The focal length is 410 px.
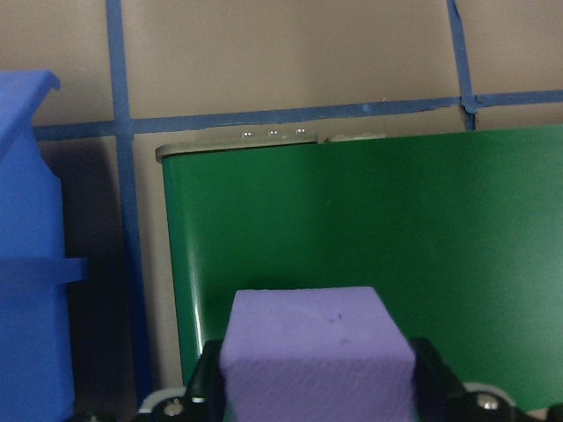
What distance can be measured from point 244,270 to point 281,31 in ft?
0.58

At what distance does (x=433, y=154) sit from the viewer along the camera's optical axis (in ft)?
0.71

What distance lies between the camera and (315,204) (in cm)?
20.7

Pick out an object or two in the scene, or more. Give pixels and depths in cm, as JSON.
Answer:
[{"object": "purple block", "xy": [317, 352], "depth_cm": 13.2}]

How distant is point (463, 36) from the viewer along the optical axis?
0.30m

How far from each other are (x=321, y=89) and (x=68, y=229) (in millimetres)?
191

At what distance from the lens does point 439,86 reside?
295 mm

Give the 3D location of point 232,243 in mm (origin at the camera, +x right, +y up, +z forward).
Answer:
(-26, -16, 199)

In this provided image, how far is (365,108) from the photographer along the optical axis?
0.29 m

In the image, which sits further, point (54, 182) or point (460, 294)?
point (54, 182)

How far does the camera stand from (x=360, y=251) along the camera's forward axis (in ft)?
0.68

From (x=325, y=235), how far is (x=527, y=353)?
0.404ft

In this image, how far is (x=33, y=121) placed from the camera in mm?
260

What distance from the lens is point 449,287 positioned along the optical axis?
0.691 feet

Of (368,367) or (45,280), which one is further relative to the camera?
(45,280)

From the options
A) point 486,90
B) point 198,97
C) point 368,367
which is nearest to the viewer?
point 368,367

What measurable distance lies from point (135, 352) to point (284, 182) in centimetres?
14.7

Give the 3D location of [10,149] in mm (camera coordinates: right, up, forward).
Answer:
(-122, 27, 180)
